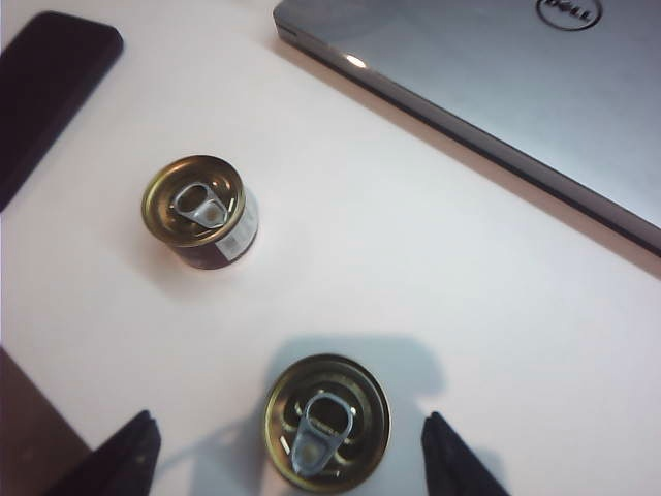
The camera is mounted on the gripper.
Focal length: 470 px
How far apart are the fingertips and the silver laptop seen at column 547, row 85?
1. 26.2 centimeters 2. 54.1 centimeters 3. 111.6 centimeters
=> 1. 26.2 centimeters
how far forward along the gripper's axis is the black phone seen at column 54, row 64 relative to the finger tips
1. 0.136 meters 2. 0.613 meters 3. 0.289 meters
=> 3. 0.289 meters
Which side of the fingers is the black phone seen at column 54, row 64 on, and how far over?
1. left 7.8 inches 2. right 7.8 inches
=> 1. left 7.8 inches
